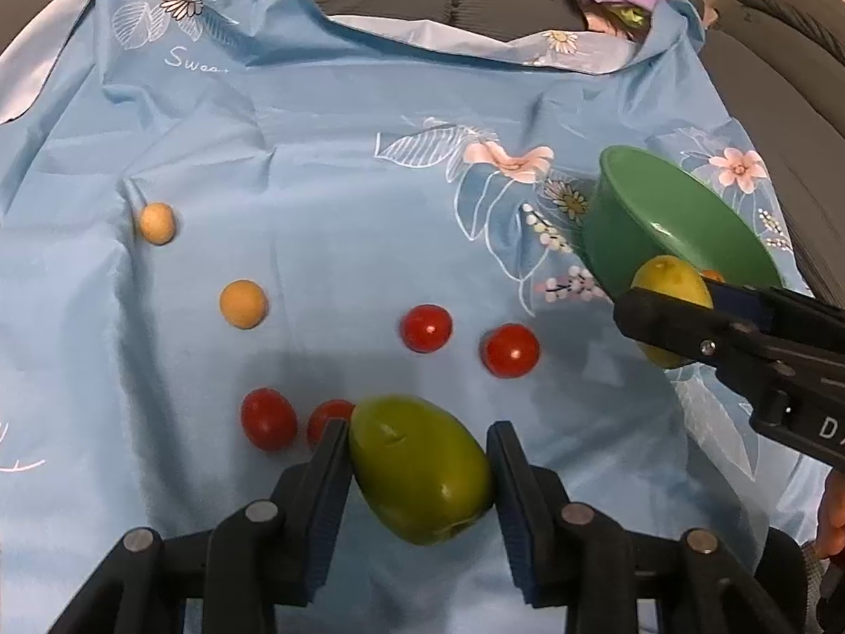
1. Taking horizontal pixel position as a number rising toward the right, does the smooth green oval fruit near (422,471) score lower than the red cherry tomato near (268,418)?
no
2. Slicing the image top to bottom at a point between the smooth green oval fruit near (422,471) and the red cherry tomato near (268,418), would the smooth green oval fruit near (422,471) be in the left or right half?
right
